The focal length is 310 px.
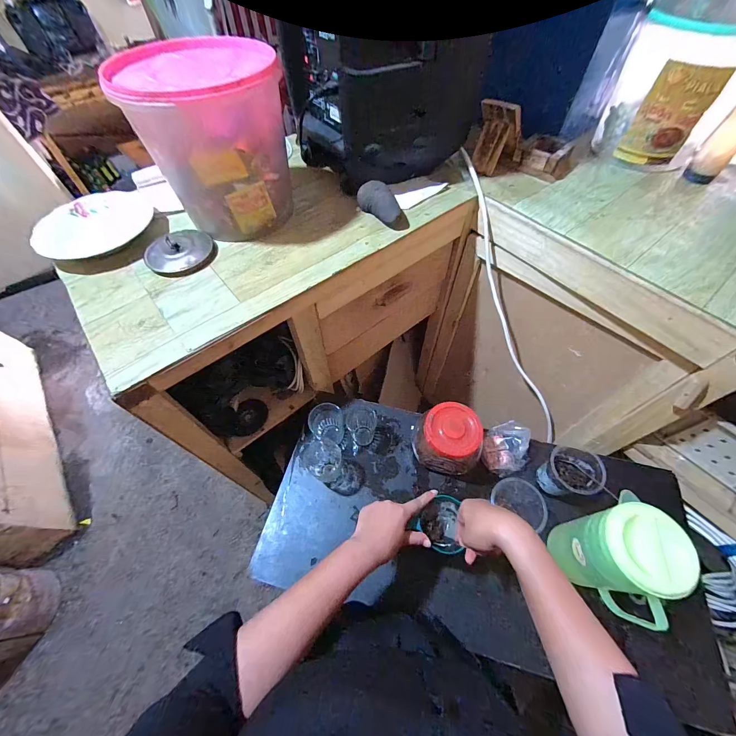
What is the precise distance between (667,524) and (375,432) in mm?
488

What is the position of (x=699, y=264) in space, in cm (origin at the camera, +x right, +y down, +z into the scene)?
(59.3, -18.6, 56.4)

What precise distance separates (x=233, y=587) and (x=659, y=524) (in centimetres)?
137.2

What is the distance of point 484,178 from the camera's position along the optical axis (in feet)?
2.398

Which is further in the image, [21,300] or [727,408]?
[21,300]

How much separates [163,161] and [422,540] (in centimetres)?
74.1

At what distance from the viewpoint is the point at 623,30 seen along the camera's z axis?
0.685 meters

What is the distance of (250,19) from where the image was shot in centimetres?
80.4

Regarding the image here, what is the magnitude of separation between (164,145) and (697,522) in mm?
1271

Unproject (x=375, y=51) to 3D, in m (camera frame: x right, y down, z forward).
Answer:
(0.012, -0.516, 0.513)

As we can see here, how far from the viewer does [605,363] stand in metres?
0.711

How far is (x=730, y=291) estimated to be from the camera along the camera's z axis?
0.529 m

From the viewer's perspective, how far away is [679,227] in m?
0.623

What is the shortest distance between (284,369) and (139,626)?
1203mm

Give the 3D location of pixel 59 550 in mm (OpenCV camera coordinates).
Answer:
(-1248, 738, 1273)

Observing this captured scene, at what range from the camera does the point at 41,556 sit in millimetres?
1219

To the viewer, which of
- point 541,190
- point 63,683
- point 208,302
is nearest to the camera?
point 208,302

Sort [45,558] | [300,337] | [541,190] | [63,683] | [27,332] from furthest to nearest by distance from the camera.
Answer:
[27,332] > [45,558] > [63,683] > [541,190] > [300,337]

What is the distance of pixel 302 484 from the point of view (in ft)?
2.164

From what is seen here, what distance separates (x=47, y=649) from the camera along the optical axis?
1.127 m

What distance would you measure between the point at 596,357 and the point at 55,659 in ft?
6.499

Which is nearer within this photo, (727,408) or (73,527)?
(727,408)

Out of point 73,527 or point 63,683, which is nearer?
point 63,683
